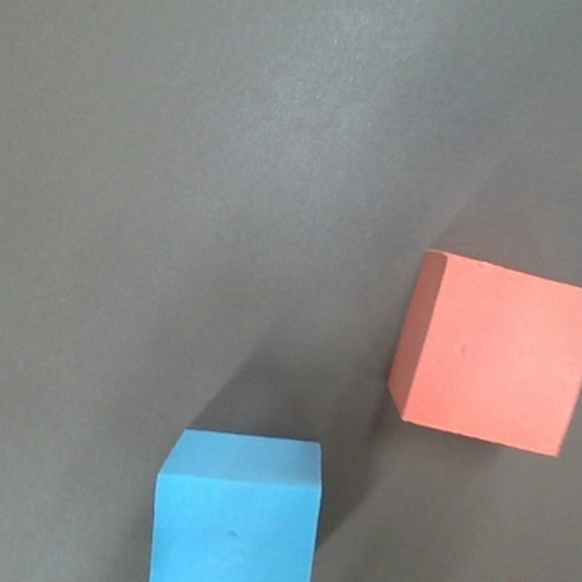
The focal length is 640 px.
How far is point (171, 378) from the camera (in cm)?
28.1
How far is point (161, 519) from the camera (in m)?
0.235
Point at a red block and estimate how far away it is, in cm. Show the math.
Location: (498, 340)
Edges: (473, 437), (517, 272)
Apparent size = √((517 - 473)² + (437 - 272)²) = 171 px
True size ≈ 6.1 cm
Distance = focal length · true size / apparent size = 640 · 6.1 / 171 = 22.8 cm
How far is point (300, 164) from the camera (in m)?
0.266
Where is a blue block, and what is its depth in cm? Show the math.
Location: (236, 526)
Edges: (154, 524), (315, 538)
Apparent size = √((315 - 154)² + (538 - 524)²) = 162 px
True size ≈ 5.9 cm
Distance = focal length · true size / apparent size = 640 · 5.9 / 162 = 23.3 cm
